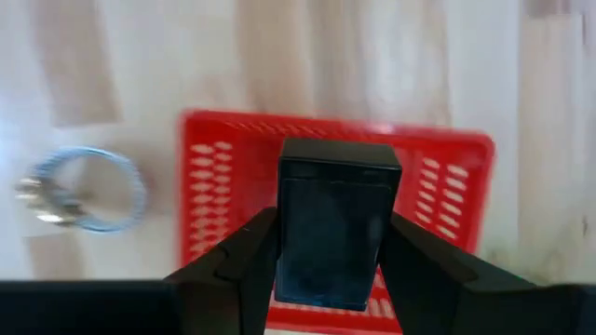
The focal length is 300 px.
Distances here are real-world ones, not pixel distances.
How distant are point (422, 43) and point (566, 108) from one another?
0.103 metres

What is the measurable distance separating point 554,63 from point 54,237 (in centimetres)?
36.1

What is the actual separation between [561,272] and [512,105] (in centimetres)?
12.5

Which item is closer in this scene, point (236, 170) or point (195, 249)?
point (195, 249)

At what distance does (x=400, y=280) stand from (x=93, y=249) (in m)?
0.227

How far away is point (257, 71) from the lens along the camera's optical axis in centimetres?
19.5

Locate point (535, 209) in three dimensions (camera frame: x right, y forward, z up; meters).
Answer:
(0.162, 0.206, -0.027)

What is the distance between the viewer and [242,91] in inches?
7.79

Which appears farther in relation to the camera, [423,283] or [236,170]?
[236,170]

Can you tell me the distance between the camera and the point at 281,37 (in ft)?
0.627

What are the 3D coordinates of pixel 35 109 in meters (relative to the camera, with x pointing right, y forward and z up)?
(-0.179, 0.204, 0.041)

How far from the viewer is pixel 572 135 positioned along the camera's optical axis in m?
0.196

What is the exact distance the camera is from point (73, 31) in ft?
0.637

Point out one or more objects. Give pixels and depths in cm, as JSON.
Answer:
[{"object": "flat black rectangle", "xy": [336, 224], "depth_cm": 9.1}, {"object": "basket", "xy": [224, 177], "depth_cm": 19.2}]

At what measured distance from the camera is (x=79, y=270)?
0.224m

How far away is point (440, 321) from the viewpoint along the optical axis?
0.065 metres

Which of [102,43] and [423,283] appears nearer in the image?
[423,283]

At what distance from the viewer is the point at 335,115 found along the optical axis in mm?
199
